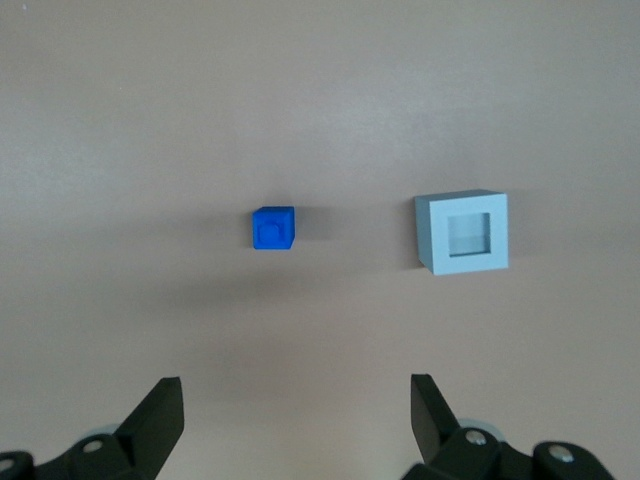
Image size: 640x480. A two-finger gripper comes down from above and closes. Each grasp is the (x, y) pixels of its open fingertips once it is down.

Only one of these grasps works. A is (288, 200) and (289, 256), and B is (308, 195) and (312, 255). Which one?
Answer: A

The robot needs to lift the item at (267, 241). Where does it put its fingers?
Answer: [[248, 229], [300, 228]]

